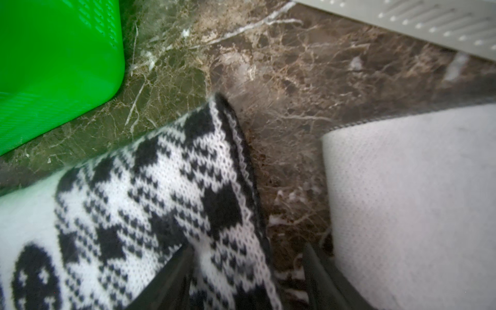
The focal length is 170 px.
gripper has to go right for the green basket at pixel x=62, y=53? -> No.
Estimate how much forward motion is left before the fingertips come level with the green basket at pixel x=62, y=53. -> 3 inches ahead.
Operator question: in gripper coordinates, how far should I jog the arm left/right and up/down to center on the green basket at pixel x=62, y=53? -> Move 5 inches left and 4 inches up.
